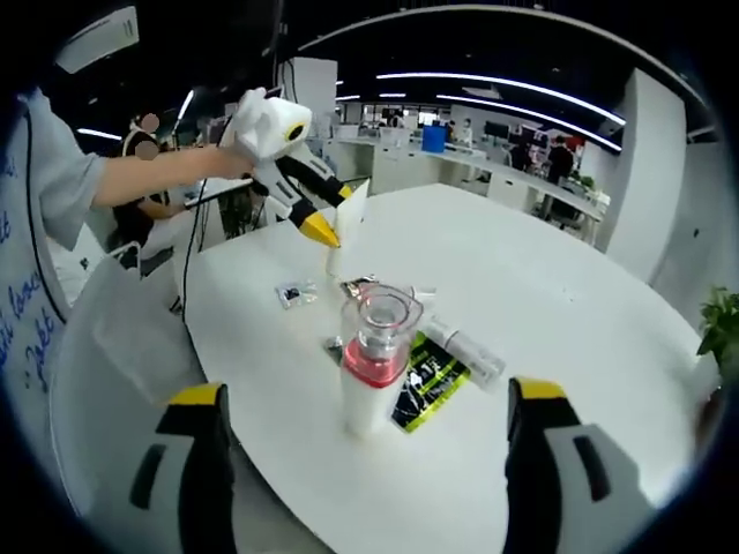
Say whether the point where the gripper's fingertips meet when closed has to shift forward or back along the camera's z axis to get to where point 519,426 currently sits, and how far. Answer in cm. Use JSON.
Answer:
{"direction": "back", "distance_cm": 6.5}

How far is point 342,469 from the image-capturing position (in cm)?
17.6

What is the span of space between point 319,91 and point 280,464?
4.83 metres

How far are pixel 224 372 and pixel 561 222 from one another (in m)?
3.20

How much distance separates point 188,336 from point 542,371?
0.53 m

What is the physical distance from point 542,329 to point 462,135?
18.264ft

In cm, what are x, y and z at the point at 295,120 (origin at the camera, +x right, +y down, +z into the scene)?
(-7.3, -15.7, 20.2)

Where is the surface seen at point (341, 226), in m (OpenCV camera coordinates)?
(-0.028, -0.053, 0.260)

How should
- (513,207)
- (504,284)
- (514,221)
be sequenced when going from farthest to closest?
(513,207), (514,221), (504,284)

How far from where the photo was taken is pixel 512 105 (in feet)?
12.33

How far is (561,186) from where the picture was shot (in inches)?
86.81

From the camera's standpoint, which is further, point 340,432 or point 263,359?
point 263,359

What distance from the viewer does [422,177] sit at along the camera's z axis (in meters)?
2.52

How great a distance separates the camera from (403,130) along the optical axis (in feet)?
8.48

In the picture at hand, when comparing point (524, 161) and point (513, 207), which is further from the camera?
point (524, 161)

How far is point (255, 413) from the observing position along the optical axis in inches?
8.41

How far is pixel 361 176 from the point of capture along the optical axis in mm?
3728

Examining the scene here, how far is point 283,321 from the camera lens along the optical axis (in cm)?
33.3

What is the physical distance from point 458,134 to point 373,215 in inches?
208.82

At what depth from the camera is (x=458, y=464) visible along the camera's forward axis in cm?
17.6

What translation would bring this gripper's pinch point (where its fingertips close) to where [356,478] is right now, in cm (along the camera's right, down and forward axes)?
(-2.1, 13.5, 4.0)

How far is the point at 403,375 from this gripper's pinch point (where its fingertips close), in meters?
0.03

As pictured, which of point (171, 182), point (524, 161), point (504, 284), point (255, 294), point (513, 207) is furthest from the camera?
point (524, 161)

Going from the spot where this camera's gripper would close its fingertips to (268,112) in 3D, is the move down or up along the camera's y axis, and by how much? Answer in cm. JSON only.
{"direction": "up", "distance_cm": 21.6}

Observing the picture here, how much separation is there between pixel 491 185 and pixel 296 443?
240.1 centimetres

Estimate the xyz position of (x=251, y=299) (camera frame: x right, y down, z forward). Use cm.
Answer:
(-19.1, 4.0, 36.6)

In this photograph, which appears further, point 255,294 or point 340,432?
point 255,294
